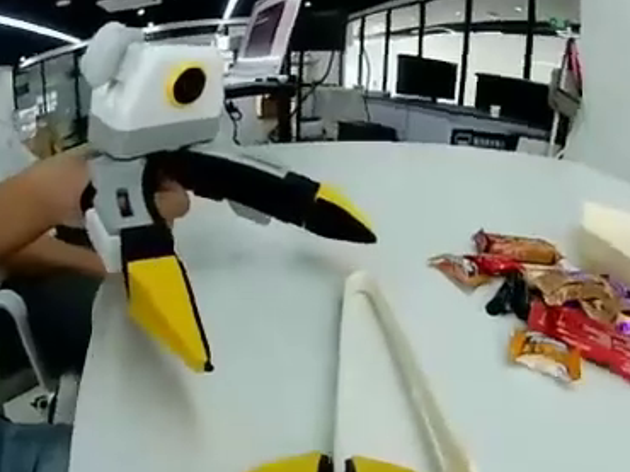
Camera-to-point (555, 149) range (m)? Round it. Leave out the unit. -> 2.1
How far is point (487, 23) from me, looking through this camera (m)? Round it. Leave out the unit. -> 3.1
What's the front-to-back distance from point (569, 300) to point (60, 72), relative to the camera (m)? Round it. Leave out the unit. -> 3.6
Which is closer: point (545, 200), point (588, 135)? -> point (545, 200)
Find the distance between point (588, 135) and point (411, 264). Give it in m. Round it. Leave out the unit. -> 2.7
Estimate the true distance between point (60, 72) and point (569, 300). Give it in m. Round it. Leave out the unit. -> 5.8
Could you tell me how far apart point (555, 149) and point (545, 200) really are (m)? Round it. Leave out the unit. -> 2.3
